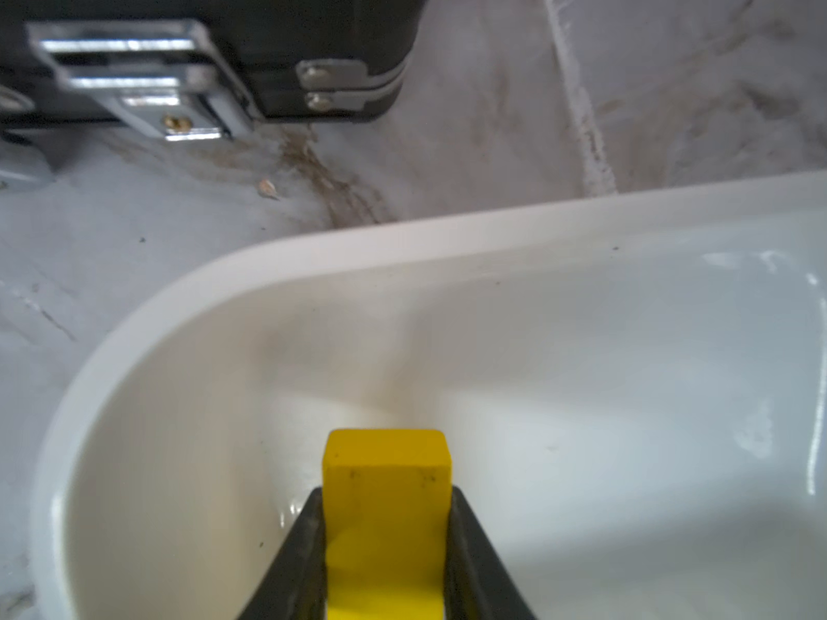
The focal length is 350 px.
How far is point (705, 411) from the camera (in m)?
0.132
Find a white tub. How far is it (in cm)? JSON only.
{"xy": [640, 350], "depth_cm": 12.6}
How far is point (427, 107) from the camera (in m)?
0.109
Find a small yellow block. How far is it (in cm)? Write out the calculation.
Location: (385, 470)
Edges: (325, 524), (447, 524)
Size in the image = 447 − 325 = 122 px
Physical size ≈ 2.7 cm
Distance from the camera = focal length × physical size ÷ size in the image = 350 × 2.7 ÷ 122 = 7.7 cm
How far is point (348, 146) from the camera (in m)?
0.109
